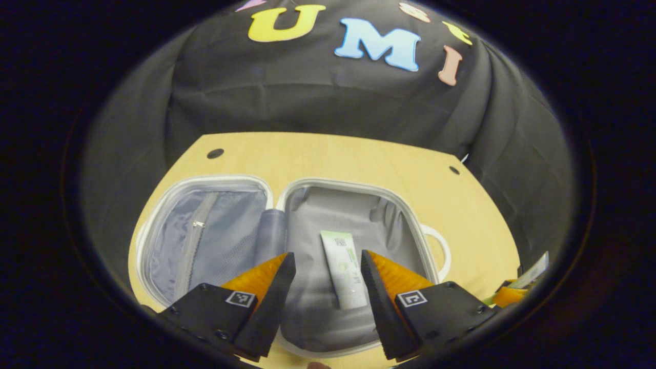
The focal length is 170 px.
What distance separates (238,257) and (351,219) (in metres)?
0.224

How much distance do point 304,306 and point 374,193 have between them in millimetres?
256

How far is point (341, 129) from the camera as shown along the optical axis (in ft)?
2.514

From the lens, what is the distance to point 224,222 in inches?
8.79

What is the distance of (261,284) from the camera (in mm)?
85

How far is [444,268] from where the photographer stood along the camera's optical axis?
0.803 feet

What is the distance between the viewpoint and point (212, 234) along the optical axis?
0.660 ft

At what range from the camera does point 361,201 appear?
1.039ft

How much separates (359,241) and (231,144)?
55.3 centimetres

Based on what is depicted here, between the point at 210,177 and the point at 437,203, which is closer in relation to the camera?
the point at 210,177

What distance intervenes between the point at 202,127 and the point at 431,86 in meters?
1.322

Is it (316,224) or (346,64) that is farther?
(346,64)

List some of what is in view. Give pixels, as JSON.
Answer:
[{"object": "white suitcase", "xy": [154, 225]}, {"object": "zipped mesh pocket", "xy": [197, 241]}]

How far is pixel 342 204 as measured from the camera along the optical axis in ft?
1.054

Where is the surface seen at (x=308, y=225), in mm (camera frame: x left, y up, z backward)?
(36, -80, -297)

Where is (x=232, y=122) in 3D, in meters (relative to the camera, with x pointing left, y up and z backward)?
(0.516, 0.396, -0.709)

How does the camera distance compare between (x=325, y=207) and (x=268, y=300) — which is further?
(x=325, y=207)

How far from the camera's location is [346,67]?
1.786 feet
